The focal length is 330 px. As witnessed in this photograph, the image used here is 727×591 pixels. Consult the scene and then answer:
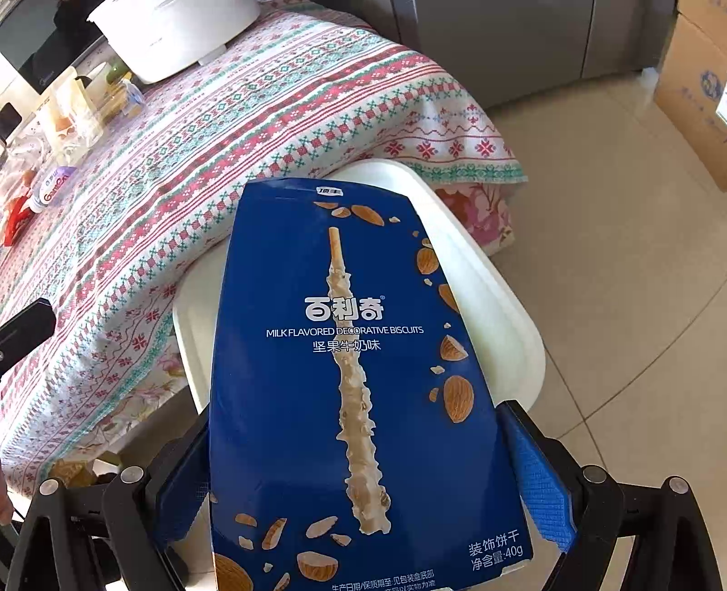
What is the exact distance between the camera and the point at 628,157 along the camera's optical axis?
19.26 inches

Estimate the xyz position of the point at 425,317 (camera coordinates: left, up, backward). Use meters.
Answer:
(-0.019, -0.003, -0.105)

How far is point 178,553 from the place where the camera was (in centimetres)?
42.8

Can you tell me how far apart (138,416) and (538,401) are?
530 mm

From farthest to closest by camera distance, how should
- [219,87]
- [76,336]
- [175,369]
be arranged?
[175,369]
[219,87]
[76,336]

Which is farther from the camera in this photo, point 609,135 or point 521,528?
point 609,135

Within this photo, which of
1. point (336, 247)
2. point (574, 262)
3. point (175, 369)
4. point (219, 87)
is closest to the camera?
point (336, 247)

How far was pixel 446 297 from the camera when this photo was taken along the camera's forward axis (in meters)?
0.11

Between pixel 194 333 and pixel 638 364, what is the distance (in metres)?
0.57

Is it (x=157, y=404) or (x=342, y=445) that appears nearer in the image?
(x=342, y=445)

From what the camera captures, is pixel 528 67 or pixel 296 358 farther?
pixel 528 67

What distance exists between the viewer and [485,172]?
0.909 feet

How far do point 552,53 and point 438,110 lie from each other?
491 millimetres

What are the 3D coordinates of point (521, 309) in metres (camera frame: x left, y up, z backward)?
(-0.096, -0.002, -0.194)

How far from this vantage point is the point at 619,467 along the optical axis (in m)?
0.35

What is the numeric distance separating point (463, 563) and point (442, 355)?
0.06 m

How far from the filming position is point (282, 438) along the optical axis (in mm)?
73

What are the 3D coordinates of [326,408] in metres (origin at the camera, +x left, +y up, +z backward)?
(0.009, -0.025, -0.079)

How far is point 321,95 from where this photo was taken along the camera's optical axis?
0.23m

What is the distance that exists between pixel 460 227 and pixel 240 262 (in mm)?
163

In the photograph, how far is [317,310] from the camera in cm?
9.7

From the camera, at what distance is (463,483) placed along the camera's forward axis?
0.233 ft

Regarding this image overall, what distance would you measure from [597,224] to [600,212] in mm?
30
